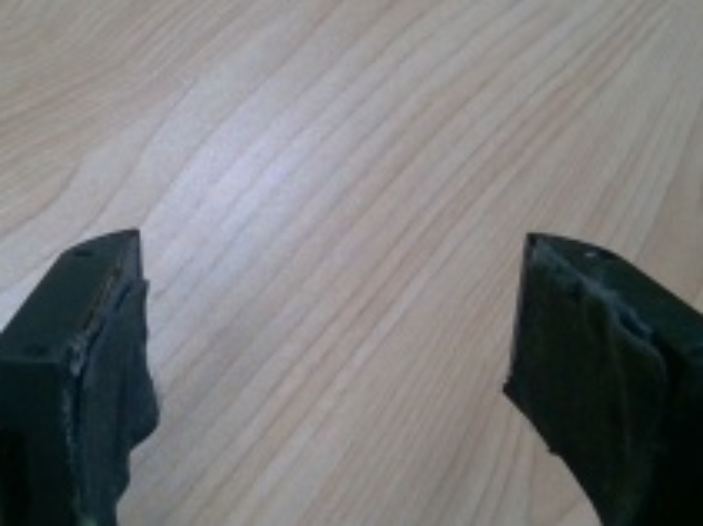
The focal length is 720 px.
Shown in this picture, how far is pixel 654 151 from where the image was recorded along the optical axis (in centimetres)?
23.9

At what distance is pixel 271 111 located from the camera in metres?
0.19

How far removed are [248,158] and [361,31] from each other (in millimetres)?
63

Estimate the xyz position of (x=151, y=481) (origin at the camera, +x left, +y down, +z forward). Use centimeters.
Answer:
(3.9, 4.2, 13.4)

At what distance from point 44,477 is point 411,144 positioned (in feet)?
0.49

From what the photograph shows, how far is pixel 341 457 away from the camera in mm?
152

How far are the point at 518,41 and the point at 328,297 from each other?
12.1 centimetres

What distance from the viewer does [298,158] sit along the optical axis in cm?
18.4

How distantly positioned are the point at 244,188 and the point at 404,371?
0.06 meters

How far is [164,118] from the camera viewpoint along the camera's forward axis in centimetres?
17.4

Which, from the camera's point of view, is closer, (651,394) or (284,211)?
(651,394)

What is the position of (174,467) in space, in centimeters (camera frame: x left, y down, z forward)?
(3.5, 4.0, 13.7)

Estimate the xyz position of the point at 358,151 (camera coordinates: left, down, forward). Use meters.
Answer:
(-0.001, -0.029, 0.193)

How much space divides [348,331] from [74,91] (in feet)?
0.29

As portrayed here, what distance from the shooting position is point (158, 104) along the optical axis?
0.17m

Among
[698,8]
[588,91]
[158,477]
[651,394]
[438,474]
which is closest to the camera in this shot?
[651,394]

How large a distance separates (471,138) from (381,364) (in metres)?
0.08

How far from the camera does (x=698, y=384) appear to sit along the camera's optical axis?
0.07 m

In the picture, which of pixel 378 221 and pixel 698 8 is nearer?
pixel 378 221

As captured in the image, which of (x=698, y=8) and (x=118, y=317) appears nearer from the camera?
(x=118, y=317)

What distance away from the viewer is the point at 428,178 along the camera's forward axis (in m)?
0.20

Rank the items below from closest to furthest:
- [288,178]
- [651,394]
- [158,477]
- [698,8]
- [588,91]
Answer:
[651,394]
[158,477]
[288,178]
[588,91]
[698,8]

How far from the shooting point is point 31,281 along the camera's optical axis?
0.468 ft
